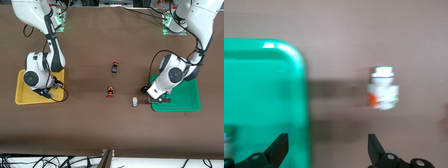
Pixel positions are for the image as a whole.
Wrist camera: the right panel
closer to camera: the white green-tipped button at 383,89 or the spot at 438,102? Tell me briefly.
The white green-tipped button at 383,89 is closest.

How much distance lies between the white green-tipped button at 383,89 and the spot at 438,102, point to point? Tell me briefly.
About 13.0 cm.

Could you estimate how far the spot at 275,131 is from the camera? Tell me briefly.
About 21.7 cm from the camera.

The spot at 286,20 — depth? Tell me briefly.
That's 19.7 cm.

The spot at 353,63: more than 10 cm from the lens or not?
yes

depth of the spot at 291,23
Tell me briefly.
I'd estimate 19.8 cm.

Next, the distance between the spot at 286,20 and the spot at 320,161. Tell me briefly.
approx 23.5 cm

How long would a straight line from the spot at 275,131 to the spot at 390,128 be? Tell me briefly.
The distance is about 19.6 cm.

